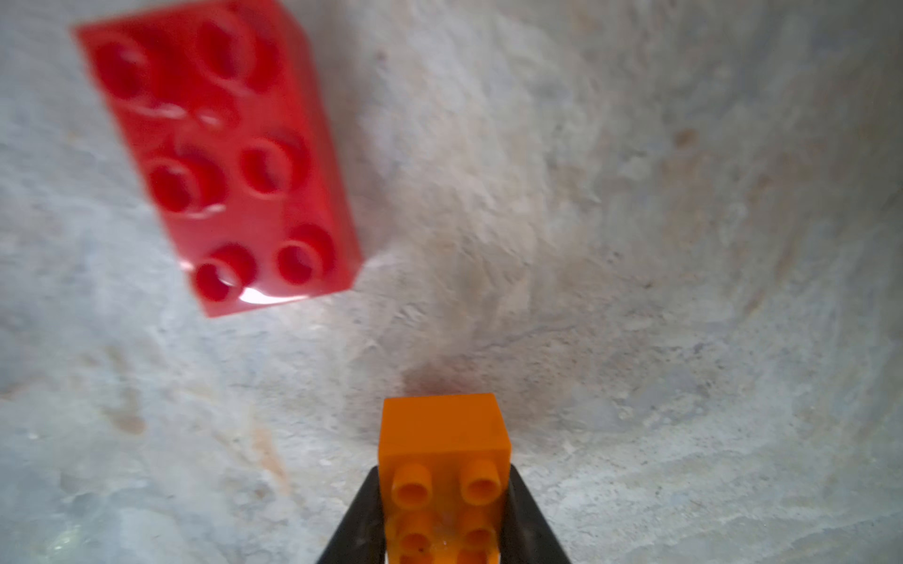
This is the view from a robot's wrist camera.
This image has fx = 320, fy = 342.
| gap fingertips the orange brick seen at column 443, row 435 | 2.4 cm |
